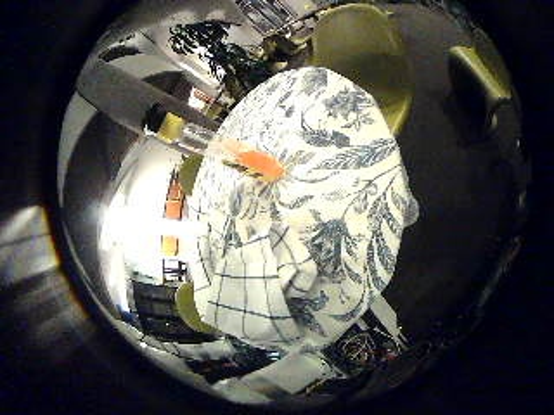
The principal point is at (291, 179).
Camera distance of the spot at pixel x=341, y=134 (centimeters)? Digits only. 18.4
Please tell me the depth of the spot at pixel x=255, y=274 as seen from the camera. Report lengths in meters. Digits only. 0.155
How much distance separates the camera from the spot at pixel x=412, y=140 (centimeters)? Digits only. 42.4
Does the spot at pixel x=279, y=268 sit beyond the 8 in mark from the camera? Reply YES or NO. NO
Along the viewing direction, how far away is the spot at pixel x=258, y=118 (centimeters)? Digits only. 37.5
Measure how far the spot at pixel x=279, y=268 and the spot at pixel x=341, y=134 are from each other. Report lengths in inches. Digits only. 8.0
